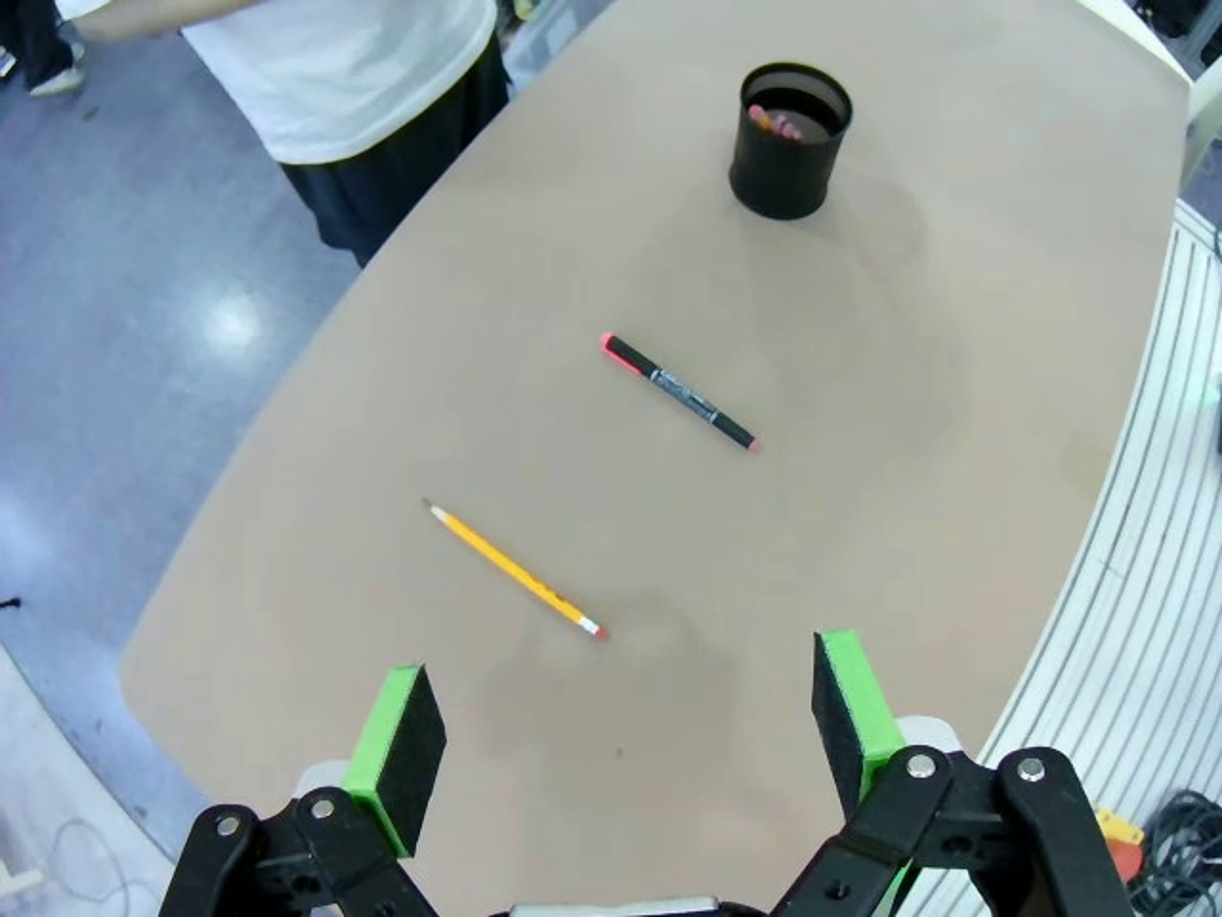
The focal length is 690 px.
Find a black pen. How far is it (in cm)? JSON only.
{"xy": [676, 394], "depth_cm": 48.8}
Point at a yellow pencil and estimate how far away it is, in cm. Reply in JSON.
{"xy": [514, 568], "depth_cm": 46.9}
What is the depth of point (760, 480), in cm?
47.7
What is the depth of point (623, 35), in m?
0.576
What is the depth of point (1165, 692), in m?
0.534
